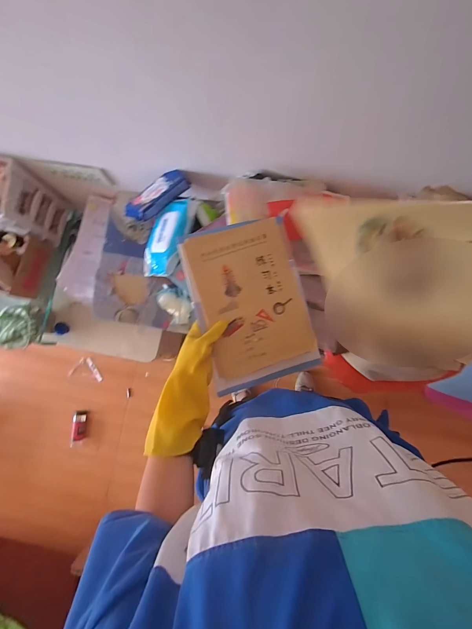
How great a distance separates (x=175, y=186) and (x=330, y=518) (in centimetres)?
67.3

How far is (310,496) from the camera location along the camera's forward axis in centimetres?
25.8

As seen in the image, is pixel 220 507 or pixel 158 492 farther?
pixel 158 492

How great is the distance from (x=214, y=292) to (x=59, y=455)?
1361mm

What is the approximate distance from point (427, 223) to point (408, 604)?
28.3cm

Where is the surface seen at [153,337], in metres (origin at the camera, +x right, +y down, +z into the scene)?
(-0.298, 0.083, 1.044)

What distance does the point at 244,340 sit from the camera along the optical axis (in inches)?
20.25

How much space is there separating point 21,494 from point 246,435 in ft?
5.03

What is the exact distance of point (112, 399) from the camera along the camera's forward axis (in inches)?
54.94

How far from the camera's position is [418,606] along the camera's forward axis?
0.543 feet

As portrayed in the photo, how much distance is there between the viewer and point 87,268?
0.88 metres

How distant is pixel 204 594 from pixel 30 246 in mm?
993

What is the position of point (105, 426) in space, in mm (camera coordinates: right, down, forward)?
(-628, 539, 1380)

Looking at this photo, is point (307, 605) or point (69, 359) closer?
point (307, 605)

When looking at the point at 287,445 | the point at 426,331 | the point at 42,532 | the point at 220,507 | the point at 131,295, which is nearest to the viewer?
the point at 220,507

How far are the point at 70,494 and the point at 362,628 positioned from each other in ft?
5.10

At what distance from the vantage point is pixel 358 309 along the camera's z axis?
55.3 centimetres

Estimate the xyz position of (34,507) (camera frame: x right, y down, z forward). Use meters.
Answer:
(-0.909, 0.874, 1.301)

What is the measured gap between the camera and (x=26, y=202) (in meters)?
0.83

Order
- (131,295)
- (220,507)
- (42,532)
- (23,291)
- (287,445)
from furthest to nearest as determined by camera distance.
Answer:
(42,532)
(23,291)
(131,295)
(287,445)
(220,507)

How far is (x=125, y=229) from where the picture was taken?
70.3 cm

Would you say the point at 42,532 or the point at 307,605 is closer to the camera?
the point at 307,605

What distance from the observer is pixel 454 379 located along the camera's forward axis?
0.86 meters
